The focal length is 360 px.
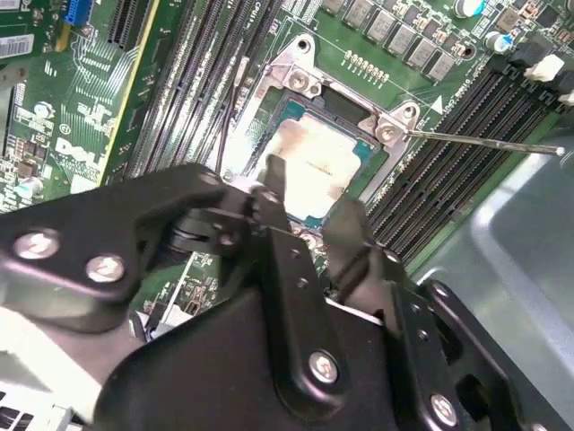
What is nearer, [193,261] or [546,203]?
[546,203]

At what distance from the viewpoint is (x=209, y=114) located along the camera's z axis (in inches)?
6.49

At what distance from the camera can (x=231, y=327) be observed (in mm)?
71

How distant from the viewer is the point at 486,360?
0.095 metres

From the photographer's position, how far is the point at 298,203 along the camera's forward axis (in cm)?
18.0

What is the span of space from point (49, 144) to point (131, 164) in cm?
4.3

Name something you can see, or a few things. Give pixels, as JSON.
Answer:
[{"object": "thin latch lever", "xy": [484, 142]}]

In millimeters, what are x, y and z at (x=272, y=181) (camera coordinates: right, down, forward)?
(-5, -12, 136)

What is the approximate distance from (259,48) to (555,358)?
0.164 m

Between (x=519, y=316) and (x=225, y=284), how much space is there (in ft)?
0.394

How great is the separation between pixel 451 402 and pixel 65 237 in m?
0.083

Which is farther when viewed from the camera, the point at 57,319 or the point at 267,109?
the point at 267,109

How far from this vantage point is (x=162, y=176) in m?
0.101

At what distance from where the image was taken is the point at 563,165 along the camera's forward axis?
0.520ft

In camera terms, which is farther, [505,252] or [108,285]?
[505,252]

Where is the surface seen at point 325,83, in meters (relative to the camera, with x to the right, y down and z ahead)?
(0.017, -0.056, 0.152)

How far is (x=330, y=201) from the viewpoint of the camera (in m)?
0.178

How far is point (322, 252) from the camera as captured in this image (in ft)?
0.656
